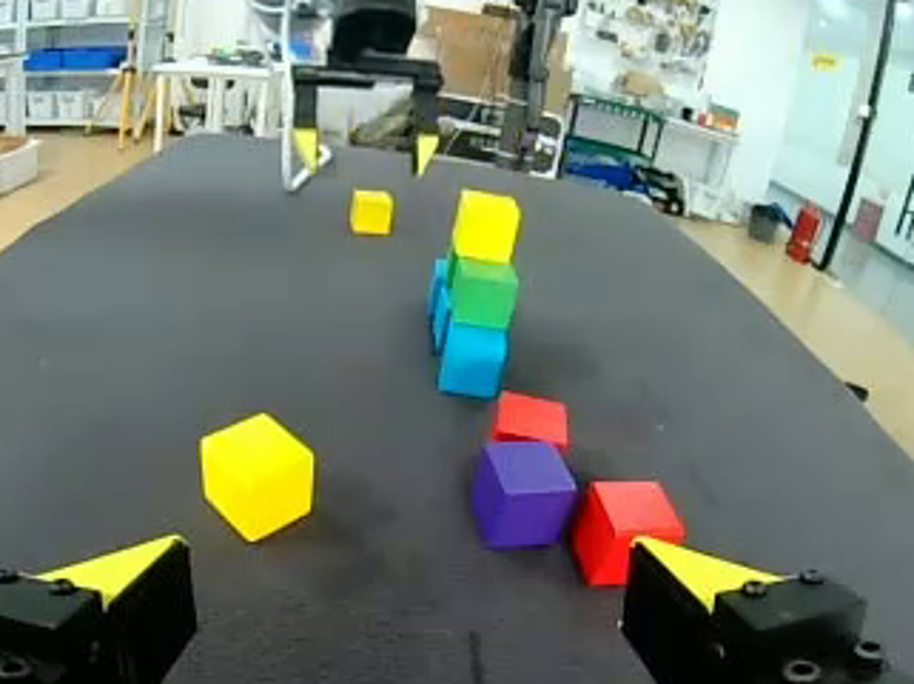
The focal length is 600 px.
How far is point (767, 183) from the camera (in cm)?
469.3
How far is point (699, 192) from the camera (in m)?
4.541
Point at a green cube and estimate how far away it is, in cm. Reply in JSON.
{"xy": [485, 286], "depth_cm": 30.8}
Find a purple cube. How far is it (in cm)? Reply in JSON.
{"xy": [522, 497], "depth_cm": 21.0}
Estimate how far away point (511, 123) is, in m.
2.713
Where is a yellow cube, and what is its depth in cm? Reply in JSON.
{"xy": [257, 468], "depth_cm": 19.6}
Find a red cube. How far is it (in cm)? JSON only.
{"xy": [624, 511], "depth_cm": 20.8}
